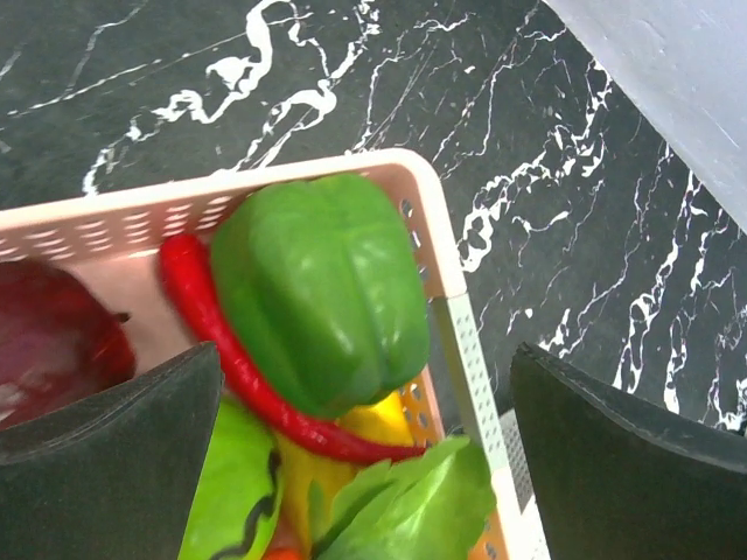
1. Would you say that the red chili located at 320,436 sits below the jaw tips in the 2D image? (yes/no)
Yes
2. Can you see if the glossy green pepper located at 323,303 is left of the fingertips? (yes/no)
Yes
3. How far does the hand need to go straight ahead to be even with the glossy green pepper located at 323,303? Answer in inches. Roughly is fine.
1 inch
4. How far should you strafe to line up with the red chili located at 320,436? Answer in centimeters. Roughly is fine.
Left: 2 centimeters
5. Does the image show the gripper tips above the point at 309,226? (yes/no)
No
